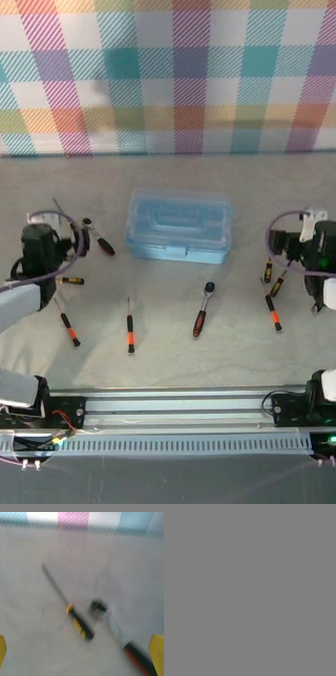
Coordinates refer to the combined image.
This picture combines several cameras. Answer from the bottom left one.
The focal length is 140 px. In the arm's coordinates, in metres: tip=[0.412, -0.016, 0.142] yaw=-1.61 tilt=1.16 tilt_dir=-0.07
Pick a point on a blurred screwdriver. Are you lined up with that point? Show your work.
Blurred screwdriver: at (78, 623)
Going straight down, the gripper lands at: (70, 675)
Gap right in the picture ≈ 0.010 m
Gap up in the picture ≈ 0.065 m
Picture right, in the arm's axes = (cos(yaw), sin(yaw)) = (cos(-1.61), sin(-1.61)) = (-0.039, -0.999)
Picture up, in the arm's axes = (-sin(yaw), cos(yaw)) = (0.999, -0.039)
Move = gap right × picture right + gap up × picture up = 0.010 × (-0.039, -0.999) + 0.065 × (0.999, -0.039) = (0.065, -0.013) m
Target = tip + move = (0.412, -0.016) + (0.065, -0.013) = (0.477, -0.029) m
Length of the move = √(0.065² + (-0.013)²) = 0.066 m
Lined up (within 0.02 m)? 0.066 ≥ 0.02, so no
